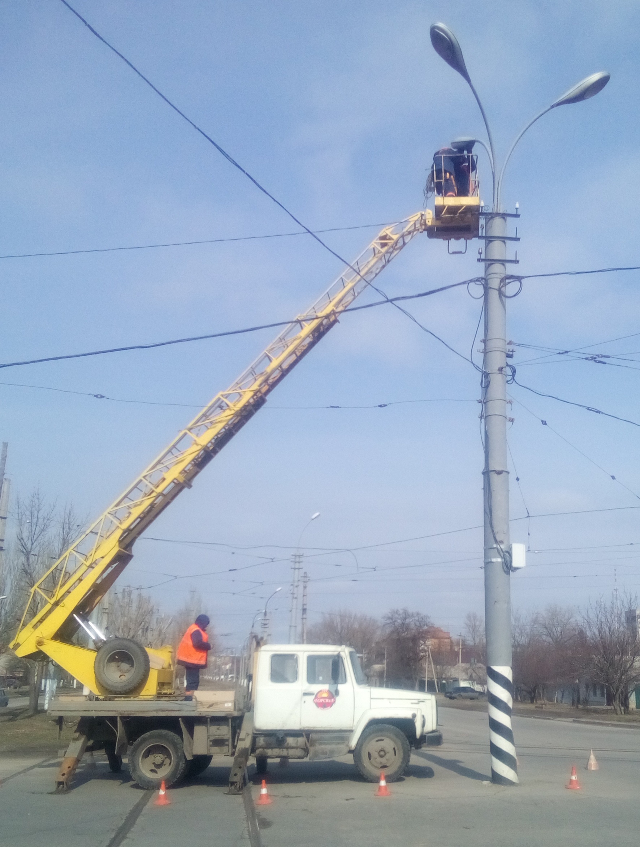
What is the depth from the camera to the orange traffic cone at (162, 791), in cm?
1100.0
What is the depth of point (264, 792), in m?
10.844
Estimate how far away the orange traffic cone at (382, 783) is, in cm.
1126.6
